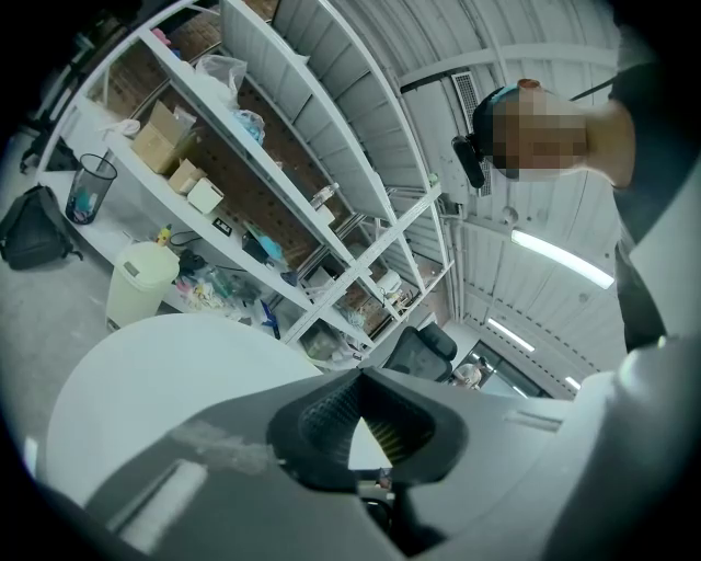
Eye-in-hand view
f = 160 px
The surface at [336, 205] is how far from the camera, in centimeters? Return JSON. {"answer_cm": 140.8}
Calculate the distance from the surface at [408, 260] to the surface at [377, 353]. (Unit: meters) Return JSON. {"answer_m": 1.386}
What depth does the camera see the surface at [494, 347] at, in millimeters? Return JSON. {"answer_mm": 3554}
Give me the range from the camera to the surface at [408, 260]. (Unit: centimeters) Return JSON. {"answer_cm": 135.8}
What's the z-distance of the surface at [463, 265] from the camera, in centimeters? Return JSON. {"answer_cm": 287.3}
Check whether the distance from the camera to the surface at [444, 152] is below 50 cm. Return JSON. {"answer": false}
